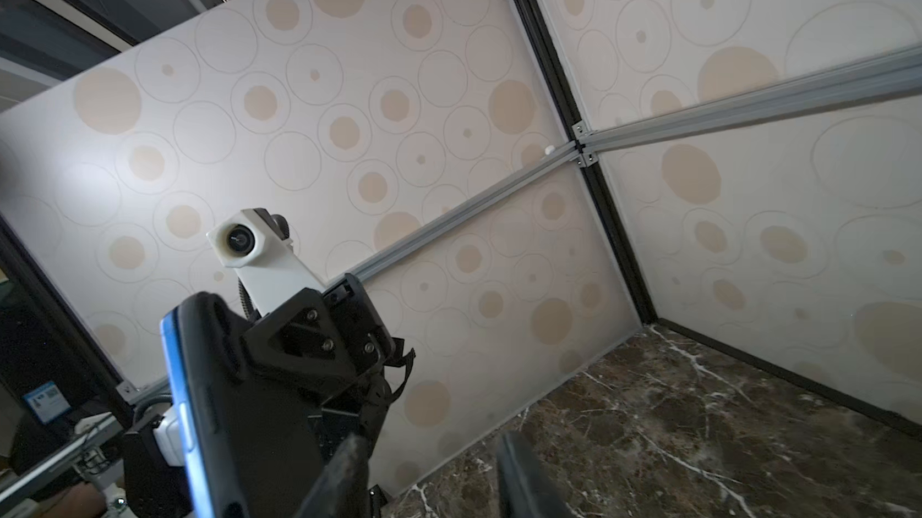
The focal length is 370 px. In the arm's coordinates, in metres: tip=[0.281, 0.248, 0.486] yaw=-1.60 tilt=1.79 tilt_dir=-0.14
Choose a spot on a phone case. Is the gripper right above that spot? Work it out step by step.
Phone case: at (248, 429)
Where the gripper would land: below the image
Gap right in the image ≈ -0.076 m
Gap up in the image ≈ 0.045 m
Image right, in the arm's axes = (cos(yaw), sin(yaw)) = (cos(-1.60), sin(-1.60)) = (-0.029, -1.000)
Image up, in the arm's axes = (-sin(yaw), cos(yaw)) = (1.000, -0.029)
Move = gap right · image right + gap up · image up = -0.076 · (-0.029, -1.000) + 0.045 · (1.000, -0.029) = (0.047, 0.075) m
New position = tip + move = (0.281, 0.248) + (0.047, 0.075) = (0.328, 0.323) m
Distance to move = √(0.047² + 0.075²) = 0.089 m
Lined up (within 0.02 m)? 0.089 ≥ 0.02, so no
